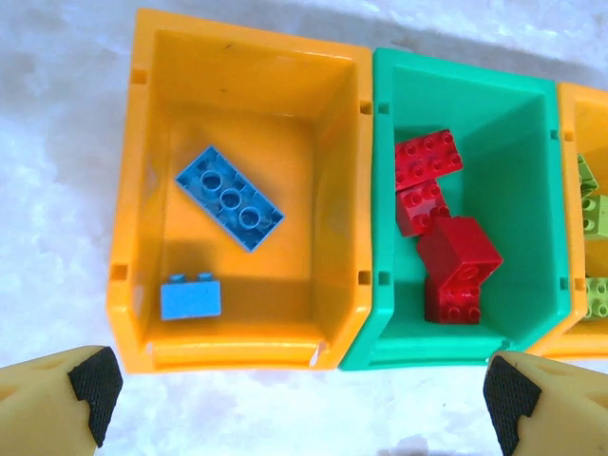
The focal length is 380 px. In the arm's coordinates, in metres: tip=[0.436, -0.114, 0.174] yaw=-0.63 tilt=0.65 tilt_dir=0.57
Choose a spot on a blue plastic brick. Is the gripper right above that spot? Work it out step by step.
Blue plastic brick: pixel (210, 180)
Spot straight below the gripper: (238, 317)
Offset right in the picture ~ -0.020 m
Offset up in the picture ~ 0.085 m
Picture right, in the arm's axes = (cos(yaw), sin(yaw)) = (cos(-0.63), sin(-0.63)) = (0.808, -0.589)
Picture up, in the arm's axes = (-sin(yaw), cos(yaw)) = (0.589, 0.808)
Move = offset right * picture right + offset up * picture up = -0.020 * (0.808, -0.589) + 0.085 * (0.589, 0.808) = (0.034, 0.080) m
Target = tip + move = (0.436, -0.114) + (0.034, 0.080) = (0.470, -0.034) m
Distance to move = sqrt(0.034**2 + 0.080**2) = 0.087 m
Lined up (within 0.02 m)? 0.087 >= 0.02, so no
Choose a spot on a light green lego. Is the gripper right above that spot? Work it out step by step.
Light green lego: pixel (594, 204)
Spot straight below the gripper: (238, 317)
Offset right in the picture ~ 0.269 m
Offset up in the picture ~ 0.083 m
Picture right, in the arm's axes = (cos(yaw), sin(yaw)) = (cos(-0.63), sin(-0.63)) = (0.808, -0.589)
Picture up, in the arm's axes = (-sin(yaw), cos(yaw)) = (0.589, 0.808)
Move = offset right * picture right + offset up * picture up = 0.269 * (0.808, -0.589) + 0.083 * (0.589, 0.808) = (0.266, -0.091) m
Target = tip + move = (0.436, -0.114) + (0.266, -0.091) = (0.702, -0.205) m
Distance to move = sqrt(0.266**2 + (-0.091)**2) = 0.281 m
Lined up (within 0.02 m)? 0.281 >= 0.02, so no
